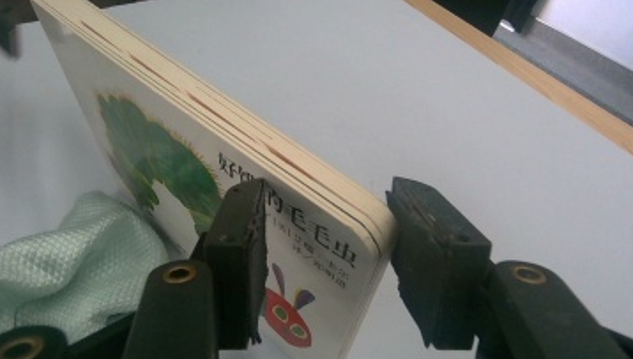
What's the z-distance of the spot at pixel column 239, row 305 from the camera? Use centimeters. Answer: I'd say 7.0 centimeters.
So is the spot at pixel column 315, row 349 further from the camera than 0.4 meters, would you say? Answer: No
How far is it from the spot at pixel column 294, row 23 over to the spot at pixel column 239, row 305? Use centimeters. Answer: My estimate is 39.6 centimeters.
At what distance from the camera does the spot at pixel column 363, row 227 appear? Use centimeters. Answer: Close to 8.6 centimeters.
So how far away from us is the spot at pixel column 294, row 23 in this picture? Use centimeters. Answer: About 41.6 centimeters from the camera.
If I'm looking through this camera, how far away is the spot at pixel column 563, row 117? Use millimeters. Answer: That's 334 millimeters.
